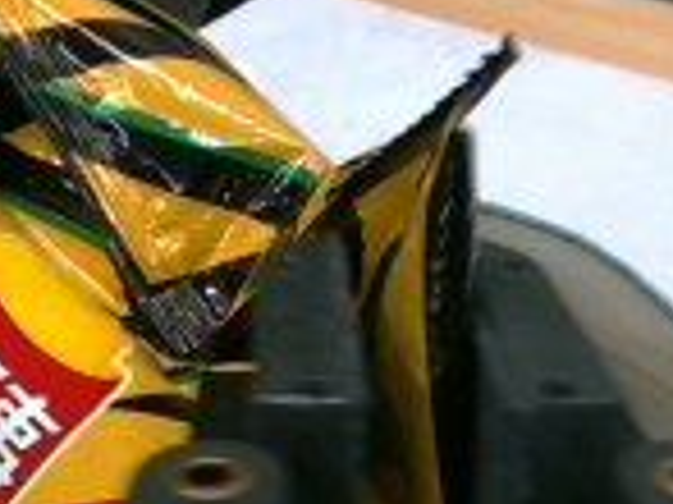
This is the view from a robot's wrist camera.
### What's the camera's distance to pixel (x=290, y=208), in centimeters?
roughly 15.3 centimeters

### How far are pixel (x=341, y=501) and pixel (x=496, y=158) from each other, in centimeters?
roughly 33.2 centimeters

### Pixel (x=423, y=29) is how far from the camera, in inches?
roughly 18.7 inches

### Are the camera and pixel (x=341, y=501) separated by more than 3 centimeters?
yes

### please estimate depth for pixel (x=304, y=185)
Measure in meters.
roughly 0.154 meters

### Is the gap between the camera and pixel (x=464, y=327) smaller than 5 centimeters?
no

